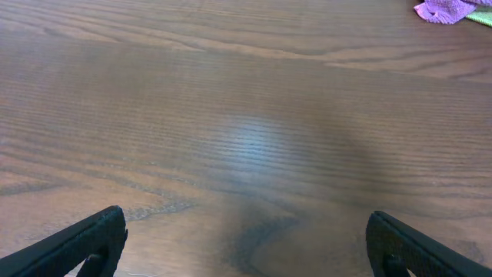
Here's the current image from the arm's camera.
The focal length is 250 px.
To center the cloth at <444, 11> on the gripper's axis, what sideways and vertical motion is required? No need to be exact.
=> right by 27 centimetres, then up by 9 centimetres
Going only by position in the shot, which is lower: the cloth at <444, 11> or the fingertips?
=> the fingertips
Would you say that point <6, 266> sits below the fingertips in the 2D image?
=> yes
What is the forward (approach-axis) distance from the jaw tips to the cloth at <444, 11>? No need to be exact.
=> 30 centimetres
